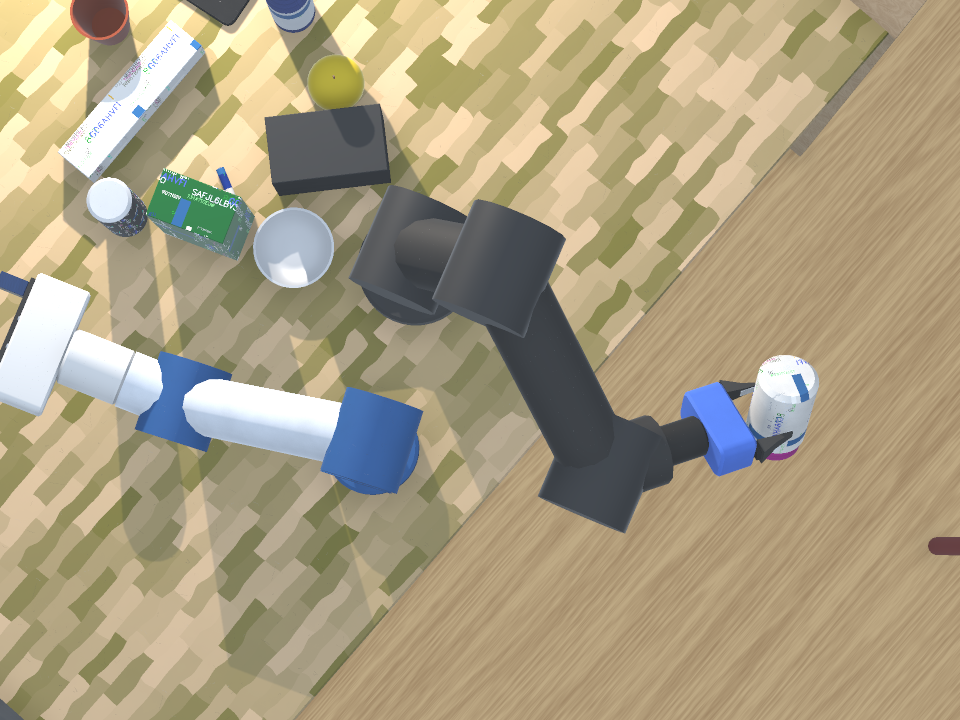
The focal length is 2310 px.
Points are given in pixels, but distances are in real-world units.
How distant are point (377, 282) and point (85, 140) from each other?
45.2cm

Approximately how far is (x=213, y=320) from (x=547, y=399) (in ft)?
1.68

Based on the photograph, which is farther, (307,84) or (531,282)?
(307,84)

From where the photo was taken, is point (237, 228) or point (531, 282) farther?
point (237, 228)

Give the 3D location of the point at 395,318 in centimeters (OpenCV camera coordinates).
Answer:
(-10.1, -5.0, 277.7)

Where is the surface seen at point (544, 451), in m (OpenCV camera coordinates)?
(0.102, 0.145, 3.665)

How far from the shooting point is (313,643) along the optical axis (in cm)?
277.9

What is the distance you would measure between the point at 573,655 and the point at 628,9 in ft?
3.94

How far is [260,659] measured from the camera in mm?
2778

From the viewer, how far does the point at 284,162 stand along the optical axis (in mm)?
2726

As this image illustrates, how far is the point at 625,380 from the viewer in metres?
3.67

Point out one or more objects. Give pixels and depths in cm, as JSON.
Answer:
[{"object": "box", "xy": [327, 149], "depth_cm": 272.7}, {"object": "bowl", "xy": [293, 247], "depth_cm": 281.3}]

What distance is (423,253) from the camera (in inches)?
99.36

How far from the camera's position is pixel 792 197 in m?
3.70

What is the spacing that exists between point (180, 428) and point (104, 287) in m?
0.31

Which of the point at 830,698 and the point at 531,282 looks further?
the point at 830,698

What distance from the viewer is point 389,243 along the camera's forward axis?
8.493 feet

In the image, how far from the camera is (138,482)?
279.5 cm
